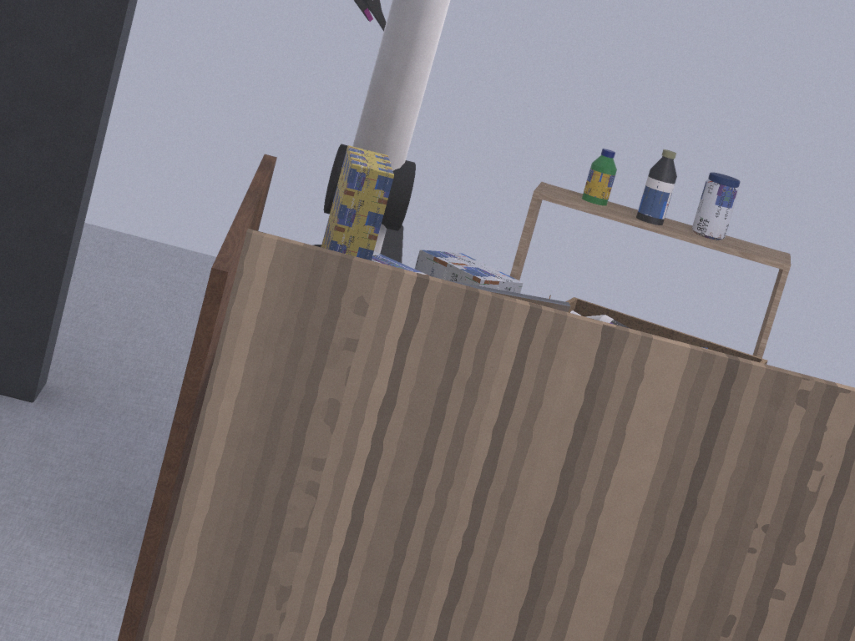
> I'd like the distance from the camera to the spot at (766, 250).
1: 40 feet 2: 10 feet 3: 26 feet 4: 16 feet
4
> Work out how far the spot at (75, 559) is from the camera's viewpoint.
1: 15 feet 2: 21 feet 3: 30 feet
1
> Along the camera's optical axis, how much farther is the spot at (124, 451) than the spot at (392, 223)?
1: 14 feet 2: 6 feet 3: 3 feet 4: 30 feet
2
> Depth of the spot at (380, 18) from the viewer?
1: 12 feet 2: 8 feet
1
